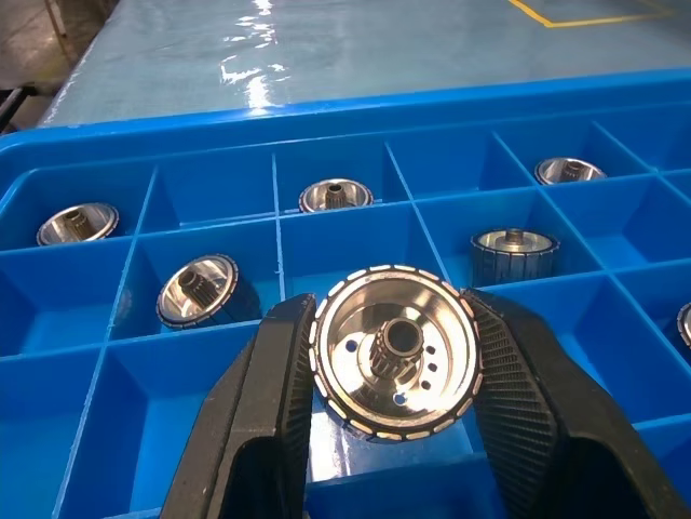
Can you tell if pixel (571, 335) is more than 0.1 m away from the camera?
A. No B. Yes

B.

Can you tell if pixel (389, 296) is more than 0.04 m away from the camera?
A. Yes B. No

A.

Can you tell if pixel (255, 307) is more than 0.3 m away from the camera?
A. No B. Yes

A.

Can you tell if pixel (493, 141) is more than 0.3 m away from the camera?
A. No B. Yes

A.

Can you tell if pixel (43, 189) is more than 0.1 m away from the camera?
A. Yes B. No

A.

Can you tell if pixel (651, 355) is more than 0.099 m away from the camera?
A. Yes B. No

A.

